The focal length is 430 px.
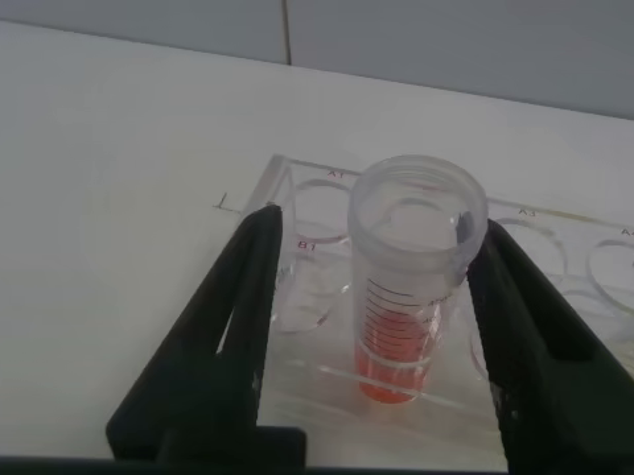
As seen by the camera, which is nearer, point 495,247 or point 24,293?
point 495,247

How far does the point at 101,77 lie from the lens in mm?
359

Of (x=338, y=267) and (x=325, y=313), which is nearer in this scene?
(x=325, y=313)

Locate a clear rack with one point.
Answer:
(312,197)

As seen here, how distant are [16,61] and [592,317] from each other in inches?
18.58

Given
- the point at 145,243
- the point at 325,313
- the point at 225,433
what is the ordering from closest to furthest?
the point at 225,433
the point at 325,313
the point at 145,243

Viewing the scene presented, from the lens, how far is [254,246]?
11.4 centimetres

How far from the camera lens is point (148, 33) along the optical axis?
1.225 feet

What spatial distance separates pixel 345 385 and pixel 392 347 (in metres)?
0.053

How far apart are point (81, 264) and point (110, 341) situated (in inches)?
2.16

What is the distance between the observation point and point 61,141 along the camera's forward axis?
1.015 ft

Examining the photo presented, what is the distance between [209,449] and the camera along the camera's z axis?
7.1 cm

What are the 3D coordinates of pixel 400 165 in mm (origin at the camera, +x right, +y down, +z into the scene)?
(25, -21, 125)

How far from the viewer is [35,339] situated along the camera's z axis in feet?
0.704

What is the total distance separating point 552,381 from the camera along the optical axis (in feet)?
0.259

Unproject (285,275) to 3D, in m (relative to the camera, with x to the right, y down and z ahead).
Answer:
(-0.016, 0.020, 0.228)

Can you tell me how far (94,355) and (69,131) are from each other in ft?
0.613

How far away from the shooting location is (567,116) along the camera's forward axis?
303mm
